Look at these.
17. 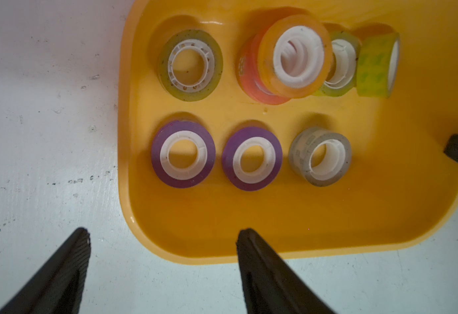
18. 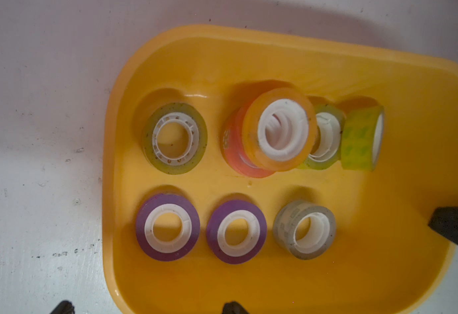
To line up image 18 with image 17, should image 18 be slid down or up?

Up.

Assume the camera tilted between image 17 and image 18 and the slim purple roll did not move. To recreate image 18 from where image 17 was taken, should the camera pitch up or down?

Up.

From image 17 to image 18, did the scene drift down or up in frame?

Down.

